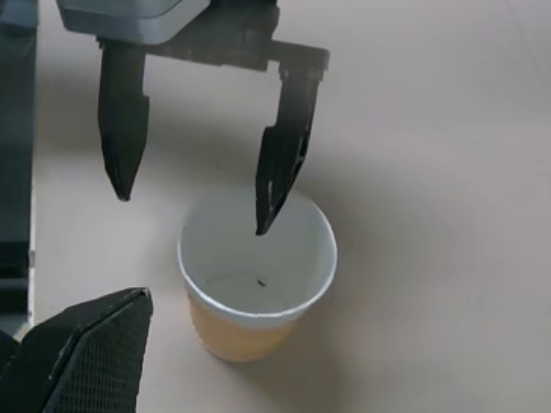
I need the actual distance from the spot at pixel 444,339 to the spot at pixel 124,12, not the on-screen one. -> 0.251 m
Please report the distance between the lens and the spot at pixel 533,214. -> 0.398 m
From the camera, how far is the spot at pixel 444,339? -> 0.339 m
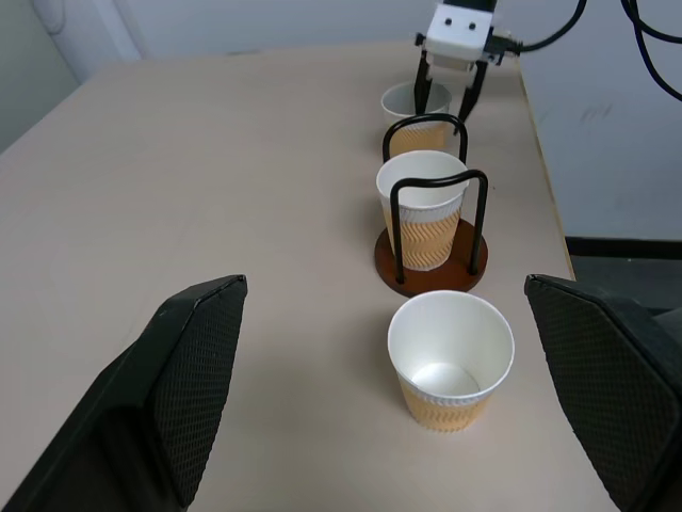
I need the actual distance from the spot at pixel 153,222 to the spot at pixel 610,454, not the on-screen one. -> 0.491 m
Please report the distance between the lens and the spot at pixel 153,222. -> 0.480 m
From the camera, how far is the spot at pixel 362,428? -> 0.299 m
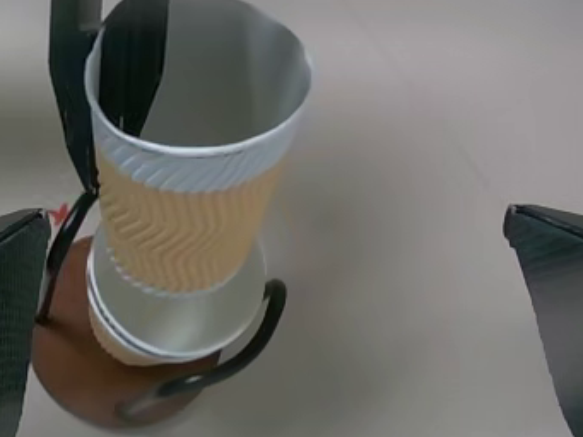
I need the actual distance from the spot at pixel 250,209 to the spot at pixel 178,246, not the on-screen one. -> 0.026 m
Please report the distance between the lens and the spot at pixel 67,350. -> 0.322 m
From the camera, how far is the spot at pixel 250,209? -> 0.210 m
